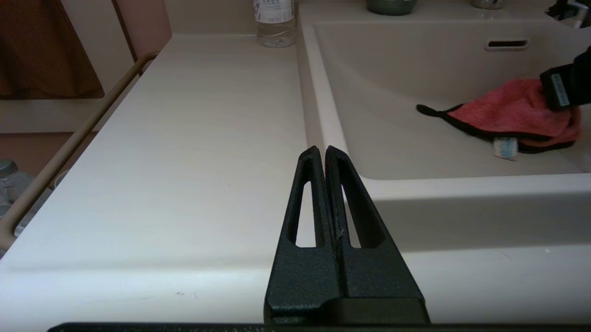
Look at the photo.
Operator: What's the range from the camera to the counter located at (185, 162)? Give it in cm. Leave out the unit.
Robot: 28.6
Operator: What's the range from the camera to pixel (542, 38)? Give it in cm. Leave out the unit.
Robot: 43.3
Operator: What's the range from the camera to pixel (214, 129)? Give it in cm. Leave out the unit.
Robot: 32.6
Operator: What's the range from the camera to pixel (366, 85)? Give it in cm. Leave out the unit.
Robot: 45.5
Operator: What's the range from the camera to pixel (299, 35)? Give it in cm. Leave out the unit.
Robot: 42.1
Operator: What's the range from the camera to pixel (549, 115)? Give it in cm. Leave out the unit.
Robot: 36.4
